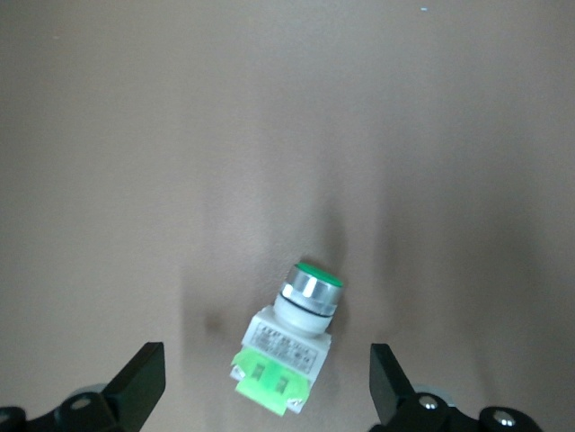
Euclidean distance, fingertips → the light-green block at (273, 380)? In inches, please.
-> 0.6 in
